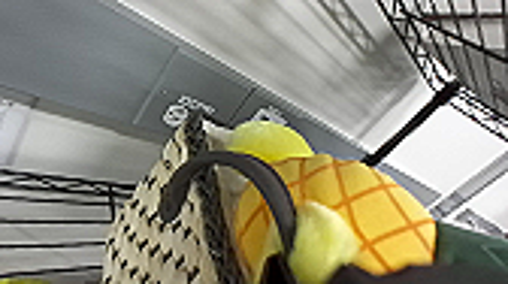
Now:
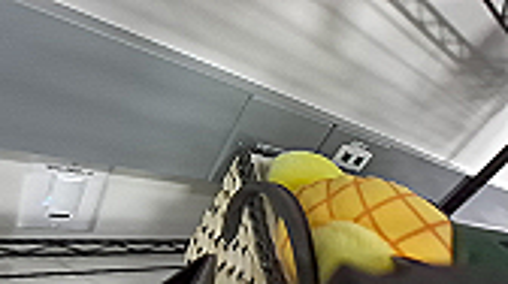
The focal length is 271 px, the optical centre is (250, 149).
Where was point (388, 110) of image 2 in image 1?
[305, 86]
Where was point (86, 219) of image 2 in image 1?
[3, 152]
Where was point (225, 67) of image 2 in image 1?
[156, 21]
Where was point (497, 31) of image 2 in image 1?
[395, 33]
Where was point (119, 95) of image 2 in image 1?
[44, 25]
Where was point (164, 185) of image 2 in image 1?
[91, 128]
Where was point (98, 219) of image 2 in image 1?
[17, 154]
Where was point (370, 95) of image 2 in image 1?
[290, 70]
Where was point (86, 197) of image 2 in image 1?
[4, 129]
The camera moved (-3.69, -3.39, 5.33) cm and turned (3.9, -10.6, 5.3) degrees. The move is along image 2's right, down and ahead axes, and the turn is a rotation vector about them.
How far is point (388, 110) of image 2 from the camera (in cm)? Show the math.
Match in image 1: (305, 86)
Lens distortion: small
Without the rotation = (305, 86) rotated by (-3.9, 10.6, -5.3) degrees = (353, 95)
Disparity in x = 353 - 388 = -35 px
Pixels from centre = 353 - 250 = 103 px
Depth = (focal length * move right - pixels from centre * move ahead) / disparity = (271 * (-3.69) - 103 * 5.33) / (-35) = (-999.99 - 548.99) / (-35) = -1548.98 / (-35) = 44.3 cm
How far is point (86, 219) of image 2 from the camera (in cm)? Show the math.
Match in image 1: (3, 152)
Lens distortion: small
Without the rotation = (3, 152) rotated by (-3.9, 10.6, -5.3) degrees = (83, 187)
Disparity in y = 187 - 219 = -32 px
Pixels from centre = 187 - 149 = 38 px
Depth = (focal length * move down - pixels from centre * move ahead) / disparity = (271 * (-3.39) - 38 * 5.33) / (-32) = (-918.69 - 202.54) / (-32) = -1121.23 / (-32) = 35.0 cm
